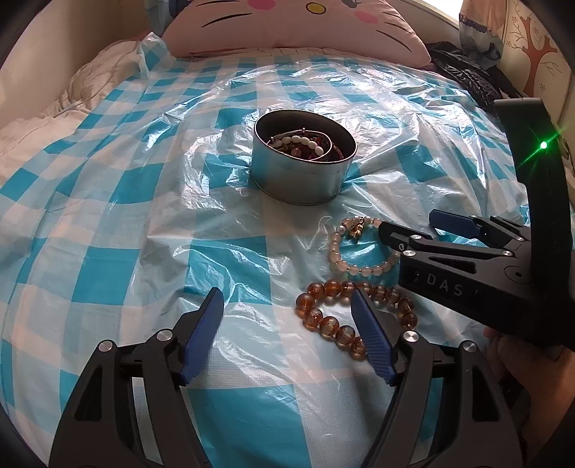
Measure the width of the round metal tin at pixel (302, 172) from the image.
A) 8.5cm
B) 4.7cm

A) 8.5cm

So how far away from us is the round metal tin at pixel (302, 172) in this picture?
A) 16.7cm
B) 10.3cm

A) 16.7cm

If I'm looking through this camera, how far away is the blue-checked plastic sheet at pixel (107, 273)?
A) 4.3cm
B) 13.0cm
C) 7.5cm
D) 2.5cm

B) 13.0cm

